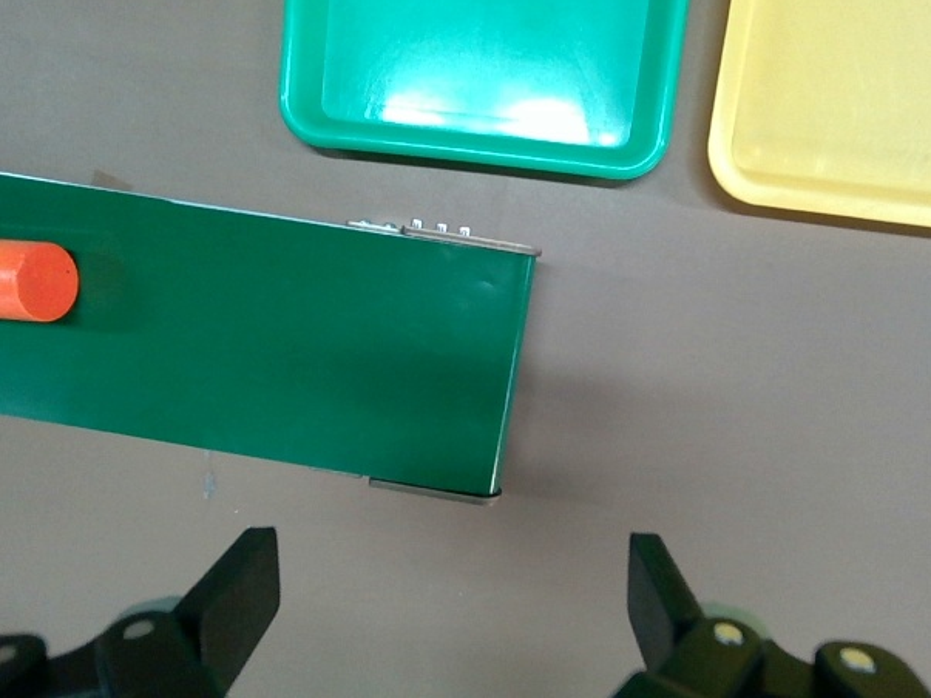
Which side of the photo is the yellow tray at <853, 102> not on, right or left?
Left
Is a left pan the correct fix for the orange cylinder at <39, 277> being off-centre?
Yes
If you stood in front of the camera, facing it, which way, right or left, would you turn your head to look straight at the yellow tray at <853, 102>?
Left
